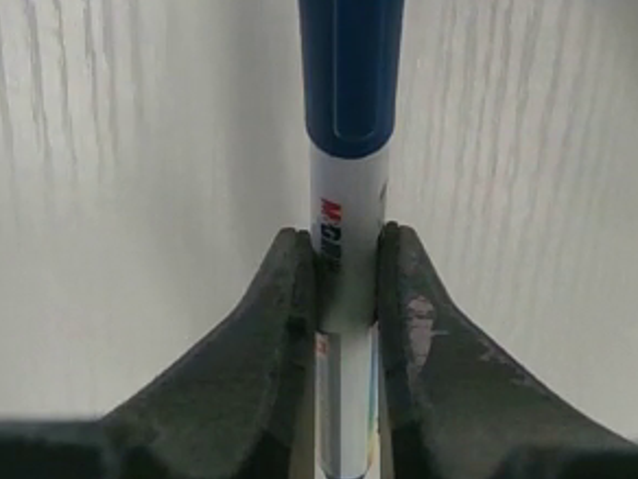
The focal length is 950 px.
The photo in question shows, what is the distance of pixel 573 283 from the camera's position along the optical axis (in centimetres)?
21.2

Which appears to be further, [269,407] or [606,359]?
[606,359]

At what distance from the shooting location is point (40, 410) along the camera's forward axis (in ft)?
0.713

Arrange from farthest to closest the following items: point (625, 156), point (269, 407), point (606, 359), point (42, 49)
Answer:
point (606, 359), point (625, 156), point (42, 49), point (269, 407)

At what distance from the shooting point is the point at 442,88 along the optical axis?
187 millimetres

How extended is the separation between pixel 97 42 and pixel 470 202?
0.272 feet

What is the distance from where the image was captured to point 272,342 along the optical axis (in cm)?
9.8

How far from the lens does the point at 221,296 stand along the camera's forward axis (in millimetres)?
207

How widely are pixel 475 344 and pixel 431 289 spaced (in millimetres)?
18

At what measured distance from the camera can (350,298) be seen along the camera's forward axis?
4.40 inches

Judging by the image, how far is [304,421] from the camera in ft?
0.261

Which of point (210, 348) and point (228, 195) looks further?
point (228, 195)

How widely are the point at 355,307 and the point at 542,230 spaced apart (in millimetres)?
106

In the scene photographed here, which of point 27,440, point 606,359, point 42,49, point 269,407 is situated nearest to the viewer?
point 27,440

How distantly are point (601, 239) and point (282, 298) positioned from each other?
11.7cm

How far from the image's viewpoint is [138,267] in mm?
202

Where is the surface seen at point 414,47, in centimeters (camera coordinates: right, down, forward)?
(1.9, -3.8, 18.2)

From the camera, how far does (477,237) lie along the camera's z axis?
0.670 ft

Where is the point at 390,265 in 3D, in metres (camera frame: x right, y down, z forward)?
(0.009, 0.003, 0.123)

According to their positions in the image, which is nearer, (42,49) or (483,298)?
(42,49)

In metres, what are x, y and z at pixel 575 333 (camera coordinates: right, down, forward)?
(0.059, 0.021, 0.219)
